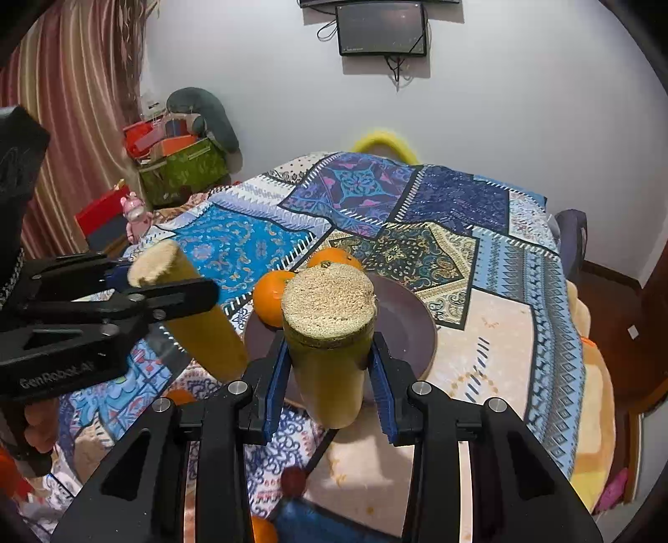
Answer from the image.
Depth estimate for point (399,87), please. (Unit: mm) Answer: 922
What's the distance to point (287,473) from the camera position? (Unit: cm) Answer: 15.2
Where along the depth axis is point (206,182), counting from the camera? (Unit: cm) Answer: 138.9
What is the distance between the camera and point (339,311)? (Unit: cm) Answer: 8.5
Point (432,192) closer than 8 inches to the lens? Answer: nope
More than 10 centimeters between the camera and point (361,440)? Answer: yep
